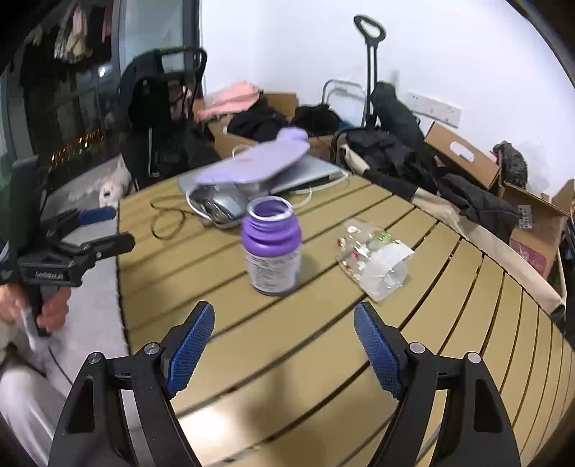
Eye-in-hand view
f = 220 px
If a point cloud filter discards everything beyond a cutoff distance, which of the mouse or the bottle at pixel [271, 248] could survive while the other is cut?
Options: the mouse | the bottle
the bottle
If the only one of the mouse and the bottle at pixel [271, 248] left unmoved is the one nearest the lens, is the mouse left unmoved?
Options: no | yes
no
